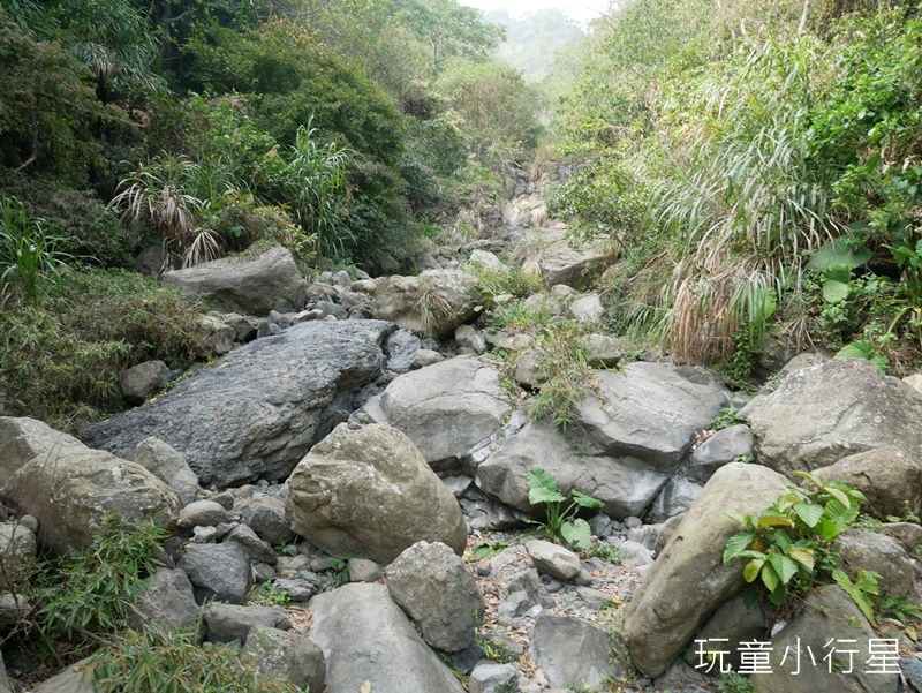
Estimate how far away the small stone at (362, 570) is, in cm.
347.7
